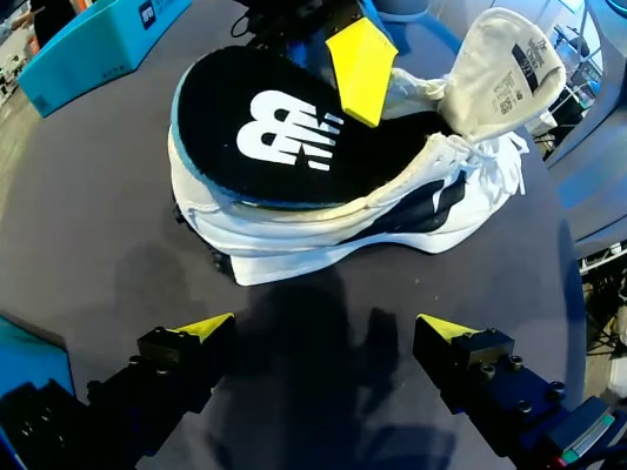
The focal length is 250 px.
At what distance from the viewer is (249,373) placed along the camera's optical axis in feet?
0.51

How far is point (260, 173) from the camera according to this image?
0.07m

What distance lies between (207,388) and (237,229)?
0.07 m

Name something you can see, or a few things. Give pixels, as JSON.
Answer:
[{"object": "tongue", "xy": [506, 53]}]

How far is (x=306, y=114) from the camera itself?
8.2 cm

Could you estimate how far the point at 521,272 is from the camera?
19.1 cm

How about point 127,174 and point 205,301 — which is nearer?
point 205,301

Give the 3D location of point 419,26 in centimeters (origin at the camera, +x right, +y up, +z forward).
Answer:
(22.1, 44.7, 35.5)

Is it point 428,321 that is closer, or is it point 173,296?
point 428,321

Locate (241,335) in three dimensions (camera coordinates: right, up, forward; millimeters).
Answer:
(-52, -73, 164)

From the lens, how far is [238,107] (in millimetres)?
68

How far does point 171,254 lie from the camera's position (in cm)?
17.9

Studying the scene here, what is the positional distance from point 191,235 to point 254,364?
0.11 m

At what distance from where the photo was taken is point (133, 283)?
16.8 centimetres

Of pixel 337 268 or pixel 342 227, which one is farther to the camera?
pixel 337 268

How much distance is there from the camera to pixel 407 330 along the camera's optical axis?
0.562 ft

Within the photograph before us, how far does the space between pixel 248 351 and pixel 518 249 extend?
27.5cm

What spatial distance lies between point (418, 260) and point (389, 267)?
0.086 ft
